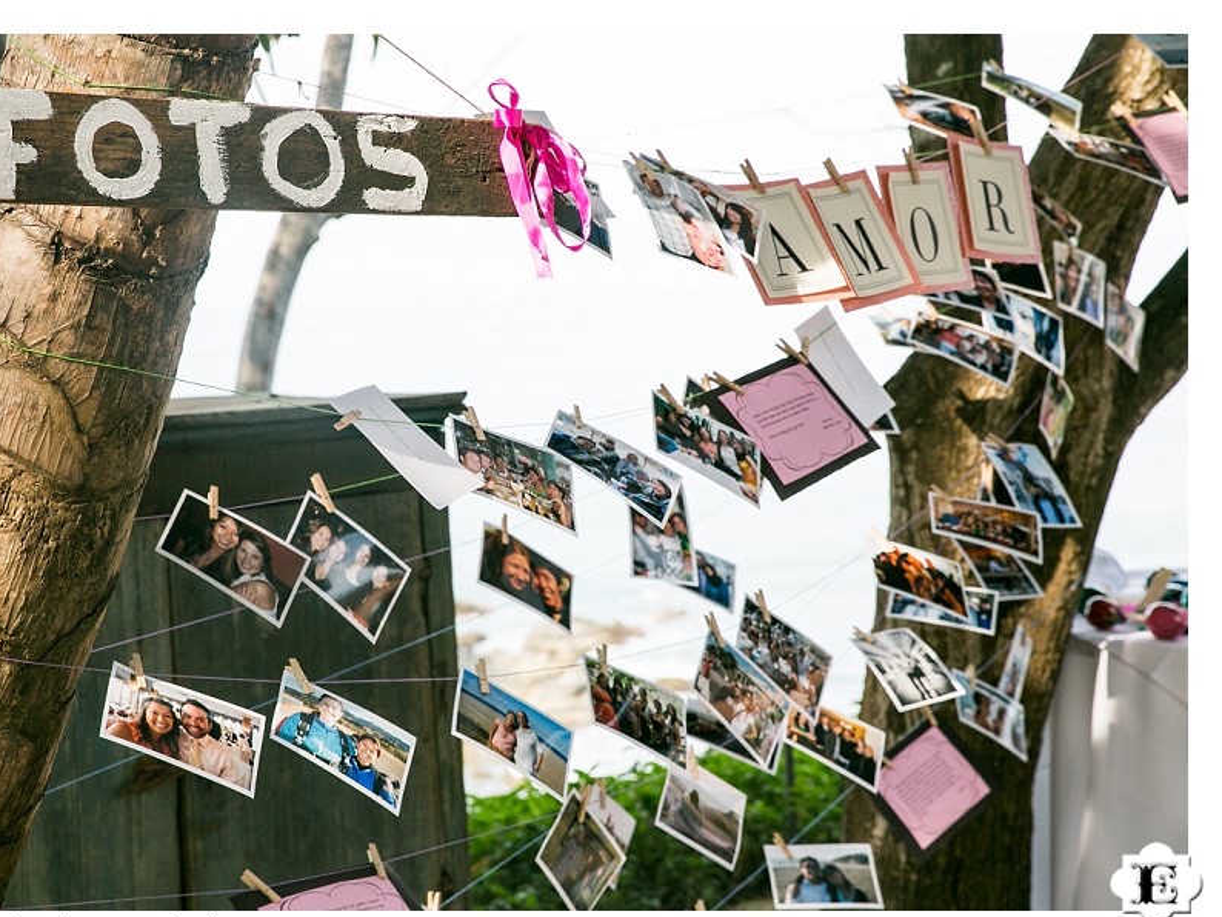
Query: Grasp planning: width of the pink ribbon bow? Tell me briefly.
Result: Around 0.08 m across.
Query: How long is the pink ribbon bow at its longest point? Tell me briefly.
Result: Around 0.20 m, longest side.
